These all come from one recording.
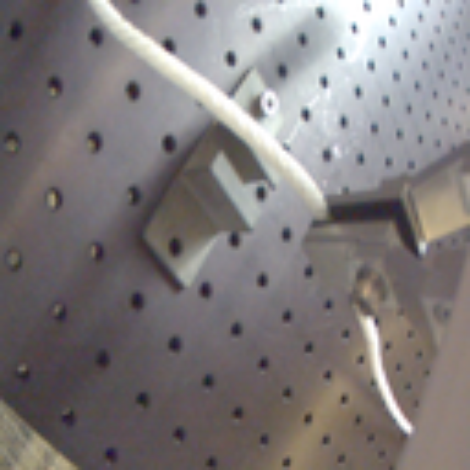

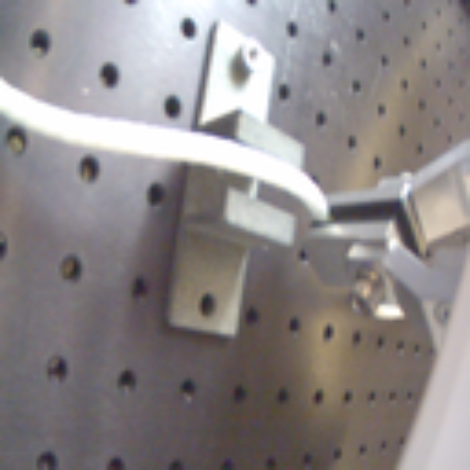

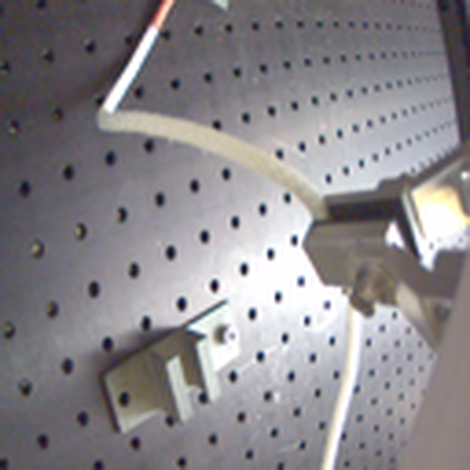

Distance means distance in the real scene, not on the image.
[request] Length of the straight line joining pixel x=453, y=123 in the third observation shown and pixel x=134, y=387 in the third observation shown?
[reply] Estimated: 18.5 inches.
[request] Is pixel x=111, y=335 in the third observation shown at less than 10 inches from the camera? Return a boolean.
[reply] true
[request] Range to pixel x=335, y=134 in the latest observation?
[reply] That's 12.2 inches.
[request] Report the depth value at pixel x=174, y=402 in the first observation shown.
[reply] Pixel x=174, y=402 in the first observation shown sits about 6.9 inches away.
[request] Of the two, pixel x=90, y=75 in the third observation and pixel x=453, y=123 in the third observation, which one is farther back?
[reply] Farther: pixel x=453, y=123 in the third observation
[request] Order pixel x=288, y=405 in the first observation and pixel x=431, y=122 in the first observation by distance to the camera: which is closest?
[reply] Pixel x=288, y=405 in the first observation, I think.
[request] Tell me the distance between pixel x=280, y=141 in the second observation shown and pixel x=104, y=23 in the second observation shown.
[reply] It's about 2.6 inches.
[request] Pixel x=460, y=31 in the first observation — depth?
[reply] Around 13.9 inches.
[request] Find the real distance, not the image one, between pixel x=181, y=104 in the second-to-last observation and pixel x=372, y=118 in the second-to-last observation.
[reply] Approximately 4.6 inches.
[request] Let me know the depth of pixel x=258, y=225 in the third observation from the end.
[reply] I'd estimate 7.9 inches.
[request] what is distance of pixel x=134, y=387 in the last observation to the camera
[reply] Its depth is about 8.1 inches.
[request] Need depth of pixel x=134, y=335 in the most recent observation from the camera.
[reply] Pixel x=134, y=335 in the most recent observation sits about 8.2 inches away.
